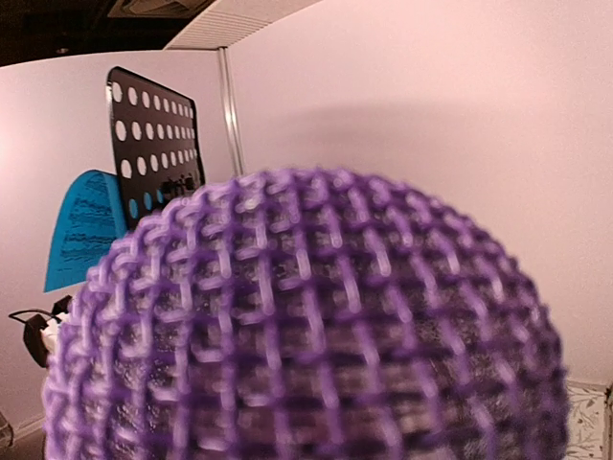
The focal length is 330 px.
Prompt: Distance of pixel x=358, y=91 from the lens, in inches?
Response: 28.9

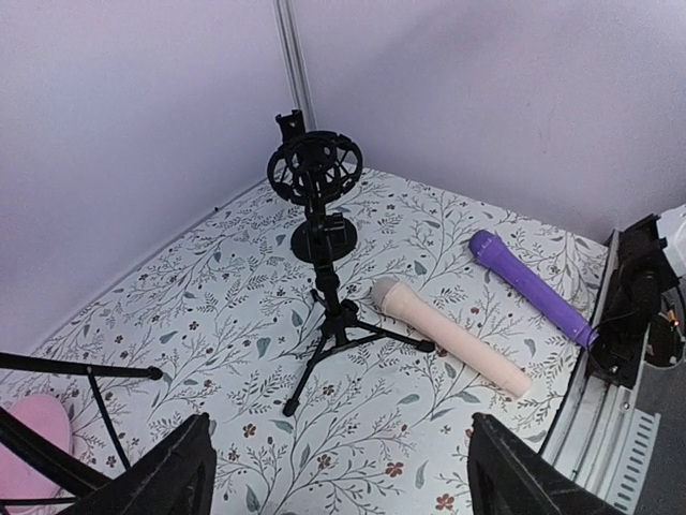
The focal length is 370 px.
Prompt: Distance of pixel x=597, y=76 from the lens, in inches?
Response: 16.2

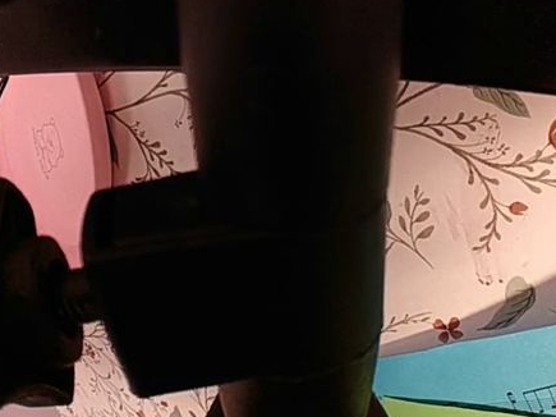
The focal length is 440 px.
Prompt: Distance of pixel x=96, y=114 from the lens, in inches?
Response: 8.9

